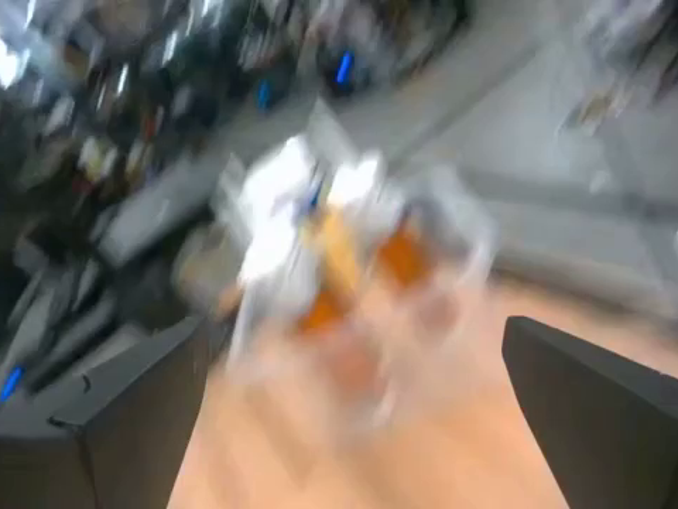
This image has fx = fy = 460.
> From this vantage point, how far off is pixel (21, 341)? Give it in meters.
Estimated at 1.070 meters.
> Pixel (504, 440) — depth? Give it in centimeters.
About 39.1 centimeters from the camera.
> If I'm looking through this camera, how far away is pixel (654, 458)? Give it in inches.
It's about 2.7 inches away.
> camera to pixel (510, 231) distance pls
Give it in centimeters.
196.4 centimeters.
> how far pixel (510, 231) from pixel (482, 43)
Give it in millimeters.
The distance is about 2801 millimeters.
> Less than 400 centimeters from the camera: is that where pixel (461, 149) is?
Yep
